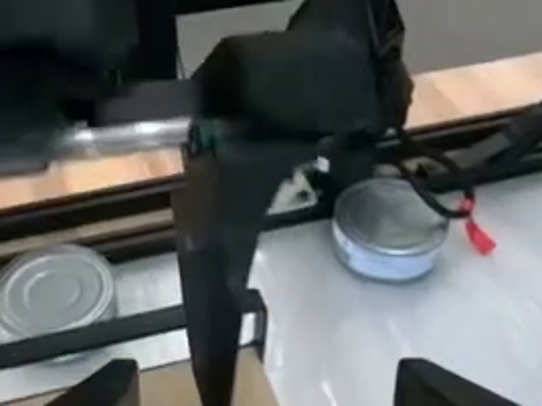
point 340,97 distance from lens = 0.16 m
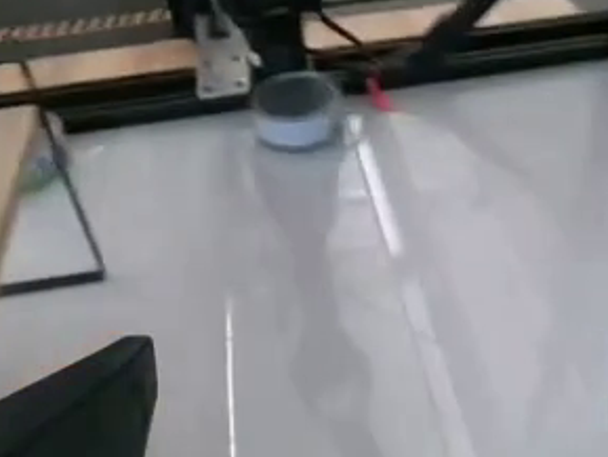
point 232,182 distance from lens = 0.59 m
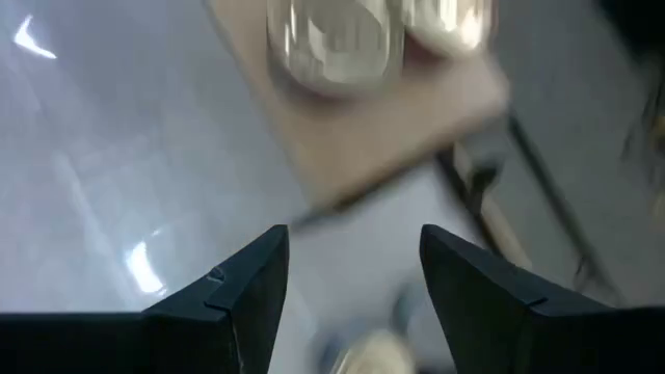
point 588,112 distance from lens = 1.65 m
